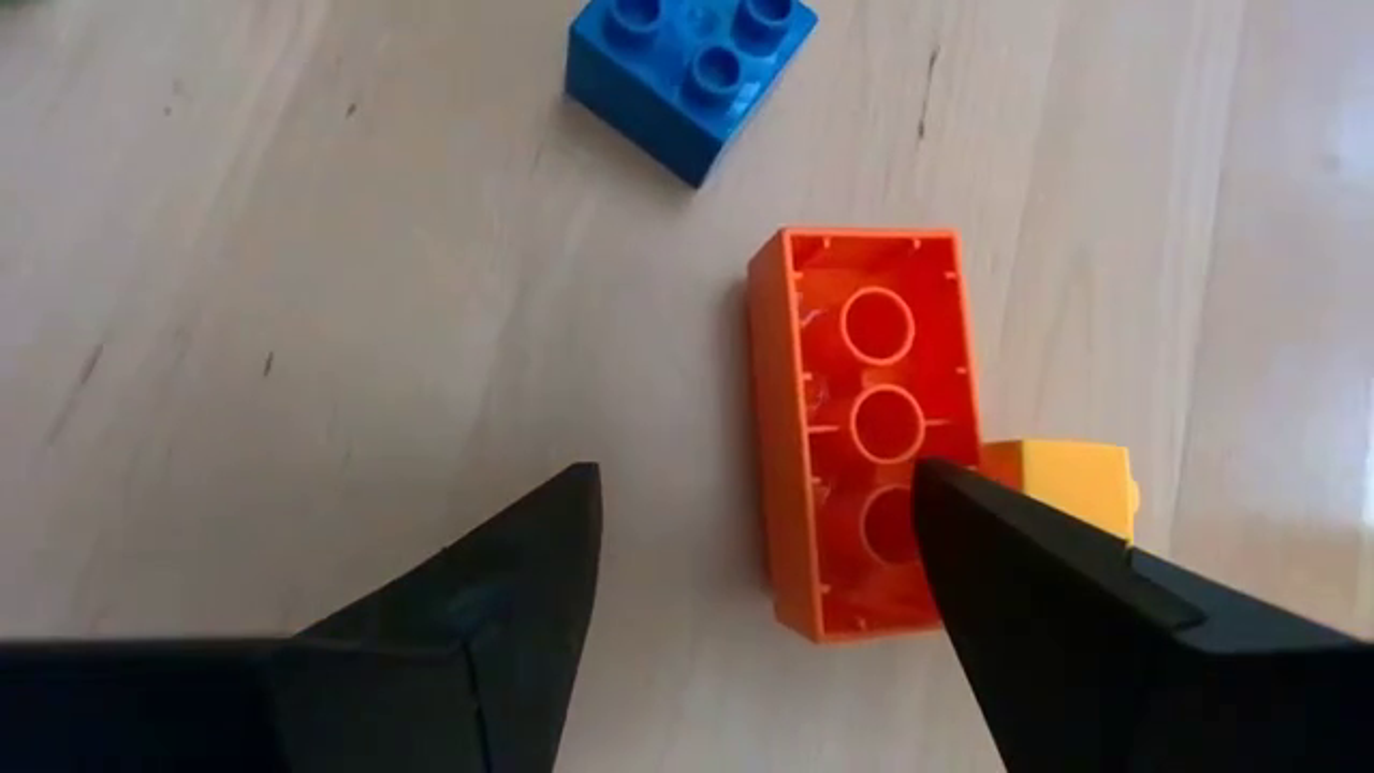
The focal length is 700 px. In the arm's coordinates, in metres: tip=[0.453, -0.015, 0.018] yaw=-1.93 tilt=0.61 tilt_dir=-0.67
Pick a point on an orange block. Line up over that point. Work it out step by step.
Orange block: pixel (870, 430)
Spot straight below the gripper: (726, 508)
Gap right in the picture ≈ 0.019 m
Gap up in the picture ≈ 0.011 m
Picture right, in the arm's axes = (cos(yaw), sin(yaw)) = (cos(-1.93), sin(-1.93)) = (-0.352, -0.936)
Picture up, in the arm's axes = (-sin(yaw), cos(yaw)) = (0.936, -0.352)
Move = gap right × picture right + gap up × picture up = 0.019 × (-0.352, -0.936) + 0.011 × (0.936, -0.352) = (0.004, -0.022) m
Target = tip + move = (0.453, -0.015) + (0.004, -0.022) = (0.457, -0.037) m
Distance to move = √(0.004² + (-0.022)²) = 0.022 m
Lined up to begin with (within 0.02 m)? 0.022 ≥ 0.02, so no
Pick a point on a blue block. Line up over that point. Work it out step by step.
Blue block: pixel (692, 65)
Spot straight below the gripper: (726, 508)
Gap right in the picture ≈ -0.012 m
Gap up in the picture ≈ 0.069 m
Picture right, in the arm's axes = (cos(yaw), sin(yaw)) = (cos(-1.93), sin(-1.93)) = (-0.352, -0.936)
Picture up, in the arm's axes = (-sin(yaw), cos(yaw)) = (0.936, -0.352)
Move = gap right × picture right + gap up × picture up = -0.012 × (-0.352, -0.936) + 0.069 × (0.936, -0.352) = (0.069, -0.013) m
Target = tip + move = (0.453, -0.015) + (0.069, -0.013) = (0.522, -0.028) m
Distance to move = √(0.069² + (-0.013)²) = 0.070 m
Lined up to begin with (within 0.02 m)? 0.070 ≥ 0.02, so no
